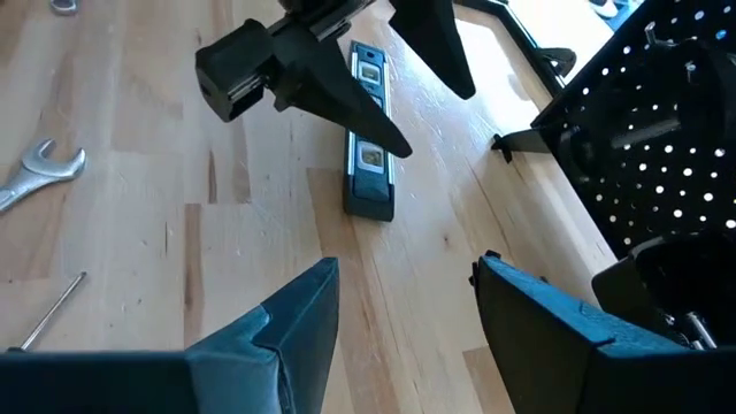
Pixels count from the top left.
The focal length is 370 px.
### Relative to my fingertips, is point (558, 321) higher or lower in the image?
lower

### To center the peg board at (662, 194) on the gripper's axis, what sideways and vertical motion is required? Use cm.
right 24.4, then down 4.8

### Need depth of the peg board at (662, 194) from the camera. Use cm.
32.7

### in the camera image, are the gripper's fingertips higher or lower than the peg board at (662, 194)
lower

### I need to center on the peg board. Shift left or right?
right

